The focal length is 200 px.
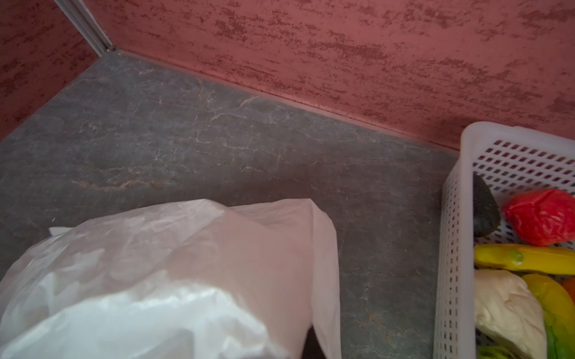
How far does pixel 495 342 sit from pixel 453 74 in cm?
33.3

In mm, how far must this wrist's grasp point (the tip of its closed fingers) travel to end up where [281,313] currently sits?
25

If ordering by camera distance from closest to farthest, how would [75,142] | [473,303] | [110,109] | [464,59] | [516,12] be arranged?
[473,303], [516,12], [464,59], [75,142], [110,109]

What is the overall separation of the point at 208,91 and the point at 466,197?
49.1cm

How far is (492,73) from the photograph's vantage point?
276mm

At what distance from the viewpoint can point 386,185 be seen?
354 millimetres

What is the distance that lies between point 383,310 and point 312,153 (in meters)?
0.251

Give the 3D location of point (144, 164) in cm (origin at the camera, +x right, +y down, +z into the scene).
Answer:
(-26.3, -2.0, 38.1)

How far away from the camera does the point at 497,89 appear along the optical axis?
289 mm

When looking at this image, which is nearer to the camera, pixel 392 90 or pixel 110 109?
pixel 392 90

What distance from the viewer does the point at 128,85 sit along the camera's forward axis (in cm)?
47.6

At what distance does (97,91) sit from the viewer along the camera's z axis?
470 mm

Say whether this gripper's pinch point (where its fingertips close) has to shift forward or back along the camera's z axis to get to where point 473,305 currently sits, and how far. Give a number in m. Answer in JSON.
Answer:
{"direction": "forward", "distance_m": 0.090}

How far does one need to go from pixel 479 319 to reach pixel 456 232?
3.67 inches

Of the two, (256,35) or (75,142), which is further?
(75,142)

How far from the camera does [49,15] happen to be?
463 millimetres

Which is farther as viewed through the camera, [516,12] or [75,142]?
[75,142]

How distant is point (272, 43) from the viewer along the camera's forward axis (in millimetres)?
371

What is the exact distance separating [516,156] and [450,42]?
0.176 m

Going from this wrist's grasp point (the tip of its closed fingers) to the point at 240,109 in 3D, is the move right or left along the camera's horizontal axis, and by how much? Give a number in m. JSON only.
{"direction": "left", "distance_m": 0.096}

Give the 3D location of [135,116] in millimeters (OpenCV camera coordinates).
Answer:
(-320, -121, 435)

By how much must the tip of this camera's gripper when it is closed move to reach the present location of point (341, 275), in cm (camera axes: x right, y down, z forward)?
(8.4, 8.5, 19.9)

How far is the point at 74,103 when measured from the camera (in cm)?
45.5

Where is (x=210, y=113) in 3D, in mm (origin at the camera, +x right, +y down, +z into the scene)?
(-157, -125, 433)

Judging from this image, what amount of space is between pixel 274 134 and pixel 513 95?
14.53 inches

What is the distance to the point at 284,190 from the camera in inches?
13.90

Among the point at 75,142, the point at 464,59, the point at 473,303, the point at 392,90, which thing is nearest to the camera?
the point at 473,303
